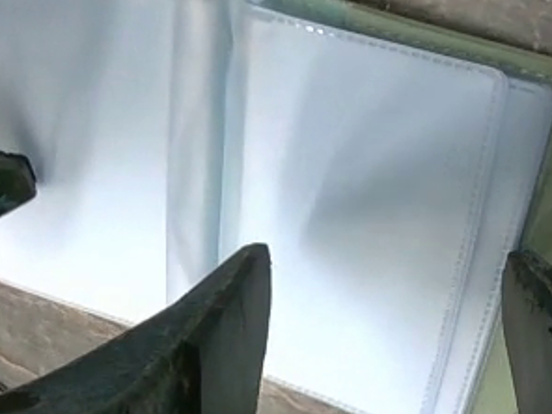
Q1. In terms of depth, which comes first from the camera: point 27,43 or point 513,137?
A1. Point 513,137

Q2. What's the depth of point 411,319 in this frame?
A2. Approximately 163 mm

Q3. Distance of point 27,43 relative to point 411,319?
A3. Approximately 109 mm

Q4. Compute the depth of point 62,185 in camera coordinates.
A4. Approximately 193 mm

